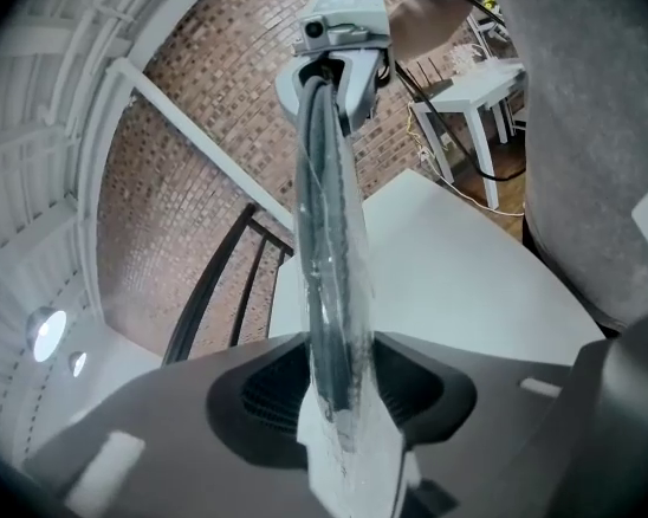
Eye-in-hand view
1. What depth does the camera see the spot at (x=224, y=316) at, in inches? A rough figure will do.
92
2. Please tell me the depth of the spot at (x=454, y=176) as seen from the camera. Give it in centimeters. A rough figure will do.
121
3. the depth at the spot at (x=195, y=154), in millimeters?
1042
